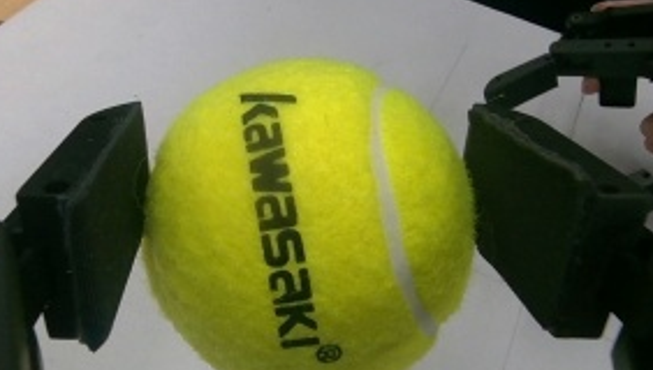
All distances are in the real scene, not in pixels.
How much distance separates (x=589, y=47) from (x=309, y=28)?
0.642 ft

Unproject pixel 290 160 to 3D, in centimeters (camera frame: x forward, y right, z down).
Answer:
(6.8, -0.5, -0.3)

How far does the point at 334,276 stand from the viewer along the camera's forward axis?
0.067 m

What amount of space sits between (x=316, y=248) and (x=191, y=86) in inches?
11.63

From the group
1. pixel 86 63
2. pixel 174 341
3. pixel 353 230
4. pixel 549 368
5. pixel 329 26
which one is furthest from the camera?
pixel 329 26

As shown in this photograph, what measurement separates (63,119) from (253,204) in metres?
0.286

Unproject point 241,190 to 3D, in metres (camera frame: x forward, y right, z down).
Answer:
(0.067, -0.012, 0.001)

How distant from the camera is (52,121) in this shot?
0.300 meters

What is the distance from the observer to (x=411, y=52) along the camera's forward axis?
1.307 feet

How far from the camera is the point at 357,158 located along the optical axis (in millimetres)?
70

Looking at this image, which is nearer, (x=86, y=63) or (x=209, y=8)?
(x=86, y=63)

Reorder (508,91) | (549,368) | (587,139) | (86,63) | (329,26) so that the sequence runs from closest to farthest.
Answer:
(549,368) < (508,91) < (86,63) < (587,139) < (329,26)

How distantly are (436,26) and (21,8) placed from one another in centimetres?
34.3

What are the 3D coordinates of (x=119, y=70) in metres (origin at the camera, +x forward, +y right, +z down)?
(0.336, -0.144, -0.080)

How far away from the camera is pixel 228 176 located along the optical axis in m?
0.069

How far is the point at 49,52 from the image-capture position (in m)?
0.335

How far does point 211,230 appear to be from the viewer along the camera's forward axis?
0.069 m

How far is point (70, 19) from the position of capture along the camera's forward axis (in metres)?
0.359

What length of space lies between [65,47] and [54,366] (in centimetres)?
22.8

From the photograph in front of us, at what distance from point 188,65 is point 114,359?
207mm

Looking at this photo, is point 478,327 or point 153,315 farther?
point 478,327

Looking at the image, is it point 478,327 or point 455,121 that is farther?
point 455,121

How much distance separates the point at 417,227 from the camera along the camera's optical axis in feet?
0.237
